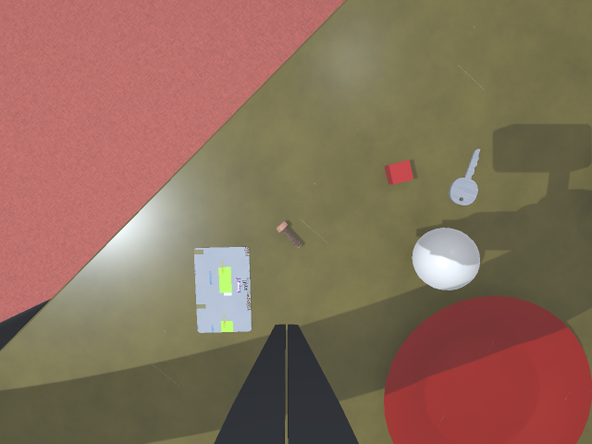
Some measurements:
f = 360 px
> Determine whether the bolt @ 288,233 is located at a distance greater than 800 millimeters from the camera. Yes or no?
no
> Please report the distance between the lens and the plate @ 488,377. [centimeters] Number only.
37
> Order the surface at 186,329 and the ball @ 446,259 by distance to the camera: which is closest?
ball @ 446,259
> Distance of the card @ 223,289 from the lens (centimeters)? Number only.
35
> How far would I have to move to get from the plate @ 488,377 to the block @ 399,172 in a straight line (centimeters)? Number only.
23
